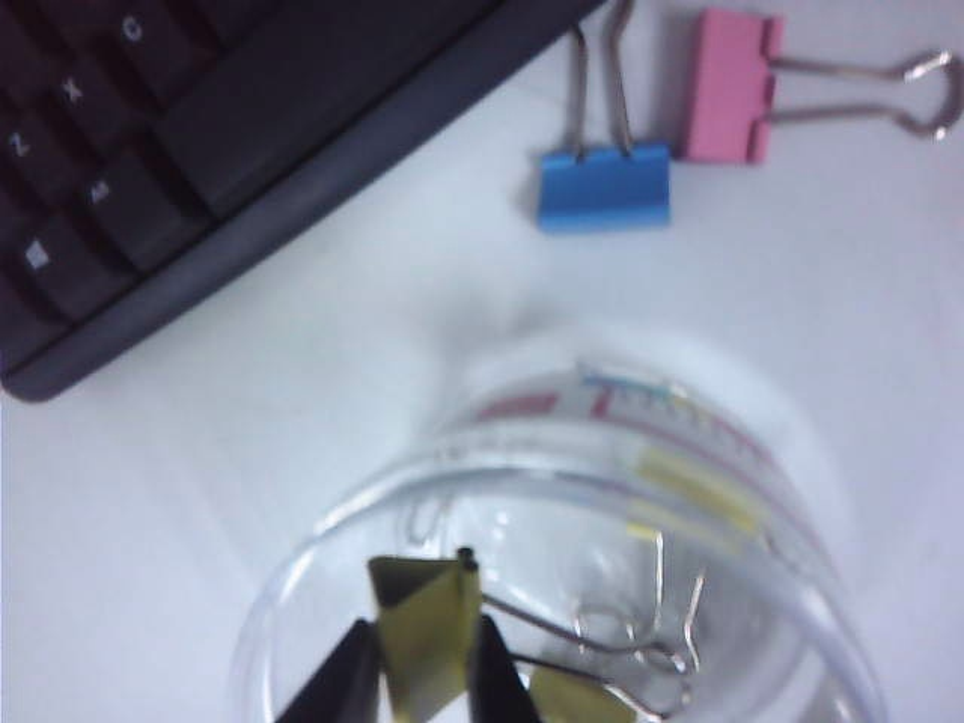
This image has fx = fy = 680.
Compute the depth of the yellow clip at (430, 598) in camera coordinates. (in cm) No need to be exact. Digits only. 9
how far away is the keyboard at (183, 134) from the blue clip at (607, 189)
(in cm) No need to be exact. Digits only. 8
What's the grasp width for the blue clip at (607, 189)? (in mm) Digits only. 16
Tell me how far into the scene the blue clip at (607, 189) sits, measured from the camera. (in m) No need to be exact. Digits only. 0.13
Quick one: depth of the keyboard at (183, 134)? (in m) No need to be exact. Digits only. 0.14
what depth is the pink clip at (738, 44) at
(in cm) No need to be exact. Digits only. 12
